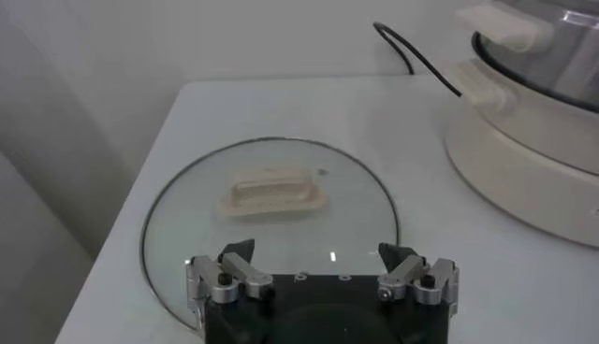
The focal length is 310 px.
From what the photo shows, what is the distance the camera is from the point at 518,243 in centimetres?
31.6

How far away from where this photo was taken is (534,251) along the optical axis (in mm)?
309

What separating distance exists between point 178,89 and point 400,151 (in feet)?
1.338

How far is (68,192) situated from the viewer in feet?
2.177

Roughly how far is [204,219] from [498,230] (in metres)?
0.315

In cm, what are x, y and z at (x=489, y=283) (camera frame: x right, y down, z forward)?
(17.6, 9.9, 28.4)

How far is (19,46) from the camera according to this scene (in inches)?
18.88

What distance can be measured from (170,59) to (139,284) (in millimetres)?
399

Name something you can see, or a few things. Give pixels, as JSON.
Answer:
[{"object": "glass lid", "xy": [187, 215]}]

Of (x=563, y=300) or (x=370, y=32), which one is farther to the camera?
(x=370, y=32)

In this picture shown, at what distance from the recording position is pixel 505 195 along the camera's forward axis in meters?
0.334

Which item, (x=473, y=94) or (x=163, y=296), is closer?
(x=163, y=296)

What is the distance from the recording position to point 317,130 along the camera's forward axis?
461 millimetres

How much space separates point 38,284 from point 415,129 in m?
0.710

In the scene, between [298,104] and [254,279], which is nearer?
[254,279]

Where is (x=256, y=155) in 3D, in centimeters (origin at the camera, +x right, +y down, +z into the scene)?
(-5.6, -2.8, 40.6)

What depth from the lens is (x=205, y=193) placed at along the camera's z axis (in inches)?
13.99

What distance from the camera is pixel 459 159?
1.279 feet
